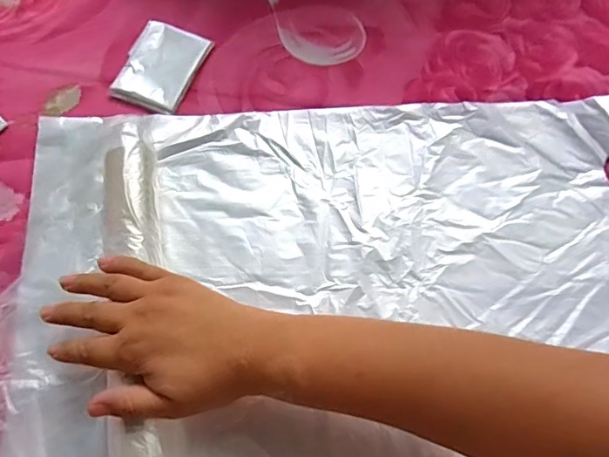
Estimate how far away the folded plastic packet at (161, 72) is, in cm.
44.7
